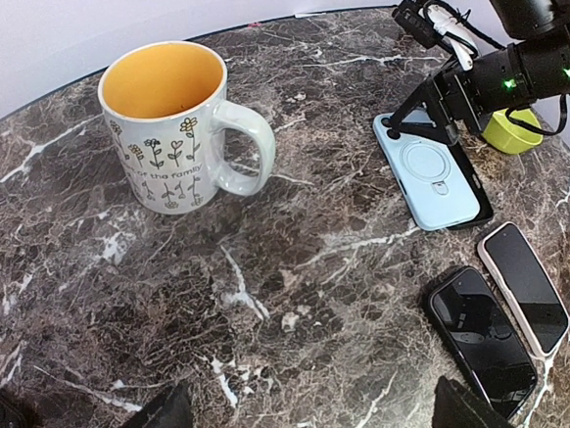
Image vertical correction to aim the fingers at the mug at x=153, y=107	up
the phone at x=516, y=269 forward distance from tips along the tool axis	204 millimetres
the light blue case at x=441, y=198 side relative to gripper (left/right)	right
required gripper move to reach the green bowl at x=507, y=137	right 258 millimetres, up 42 millimetres, forward 325 millimetres
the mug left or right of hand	left
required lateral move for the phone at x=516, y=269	right
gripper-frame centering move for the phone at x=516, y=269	right 224 millimetres, down 82 millimetres
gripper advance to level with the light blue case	254 millimetres
